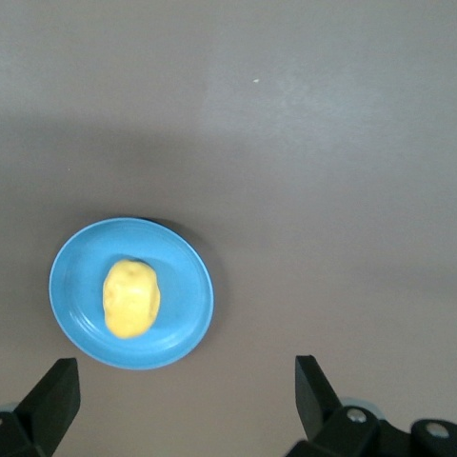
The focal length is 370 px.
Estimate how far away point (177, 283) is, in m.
0.450
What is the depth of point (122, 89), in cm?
39.7
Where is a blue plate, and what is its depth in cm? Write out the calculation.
Location: (86, 259)
Opposite edges: (49, 293), (212, 293)
Size in the image = 212 - 49 = 163 px
True size ~ 19.8 cm
Distance from the camera = focal length * true size / size in the image = 370 * 19.8 / 163 = 44.9 cm
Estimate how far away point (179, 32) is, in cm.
37.9
